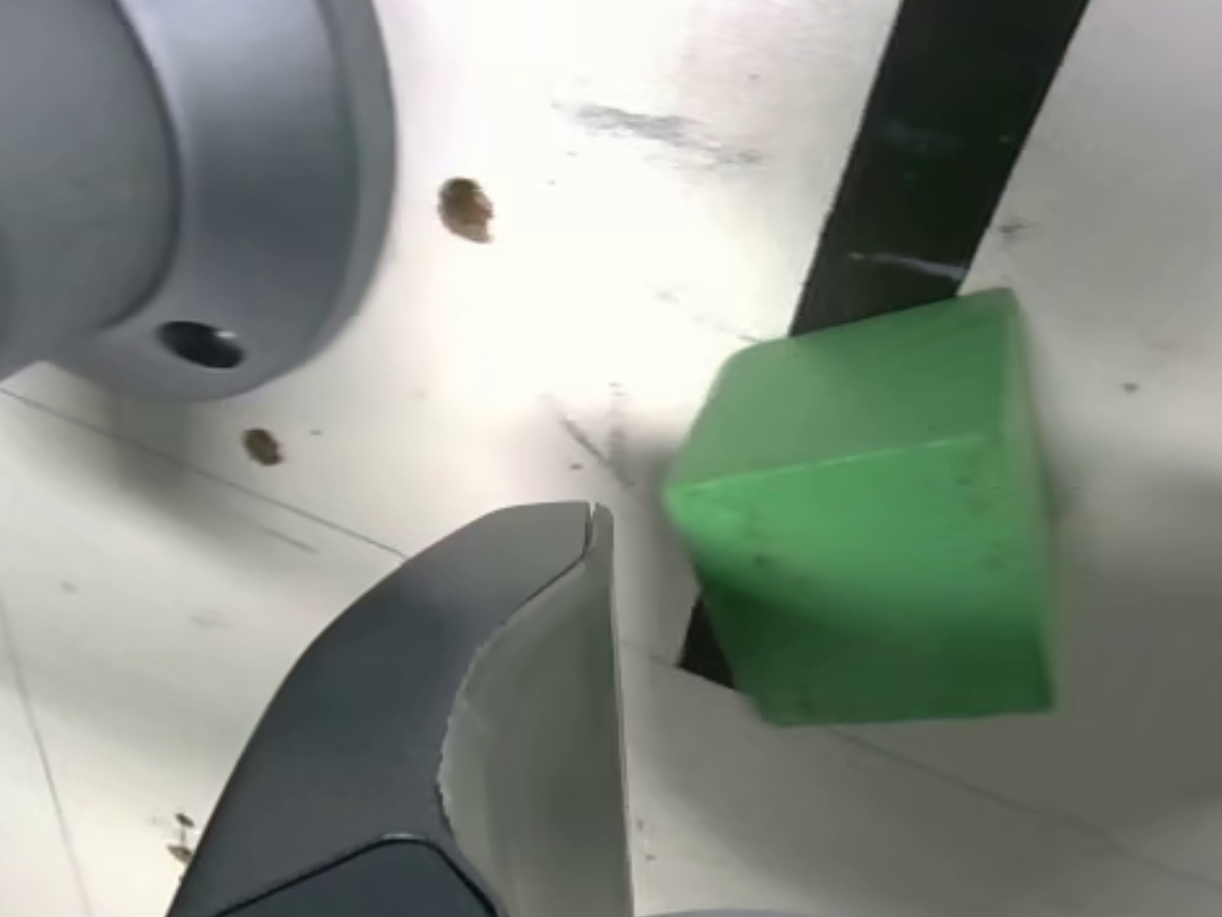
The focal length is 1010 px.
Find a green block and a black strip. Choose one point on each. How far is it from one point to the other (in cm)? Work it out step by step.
Green block: pixel (873, 514), depth ≈ 11.4 cm
Black strip: pixel (941, 143), depth ≈ 12.6 cm
Difference in the image plane ≈ 4.9 cm
Depth difference = 12.6 - 11.4 = 1.2 cm
Total distance = √(difference in the image plane² + depth difference²) = √(4.9² + 1.2²) = 5.0 cm
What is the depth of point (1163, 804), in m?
0.176
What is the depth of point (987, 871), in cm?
20.0
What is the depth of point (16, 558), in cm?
24.9
